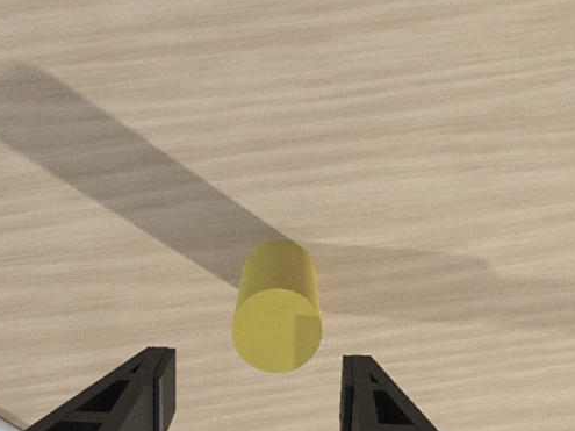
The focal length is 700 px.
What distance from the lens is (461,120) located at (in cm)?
20.4

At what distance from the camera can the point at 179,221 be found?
212mm

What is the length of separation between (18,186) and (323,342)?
4.07 inches

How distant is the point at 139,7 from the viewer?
197 millimetres

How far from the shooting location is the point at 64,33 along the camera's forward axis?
199 millimetres

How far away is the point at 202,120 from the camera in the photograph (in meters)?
0.205

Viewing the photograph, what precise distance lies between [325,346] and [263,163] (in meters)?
0.062

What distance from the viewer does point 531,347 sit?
0.221 metres

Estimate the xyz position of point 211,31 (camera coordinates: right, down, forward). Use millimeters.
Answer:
(-21, -52, 199)

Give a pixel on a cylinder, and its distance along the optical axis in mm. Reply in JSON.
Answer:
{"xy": [278, 308], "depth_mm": 171}

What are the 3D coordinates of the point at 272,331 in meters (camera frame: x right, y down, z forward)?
(-0.004, 0.029, 0.172)

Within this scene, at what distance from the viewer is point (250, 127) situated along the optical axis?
8.07 inches

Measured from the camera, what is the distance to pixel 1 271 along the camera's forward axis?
0.215 meters

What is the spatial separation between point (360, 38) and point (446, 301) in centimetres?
8.5
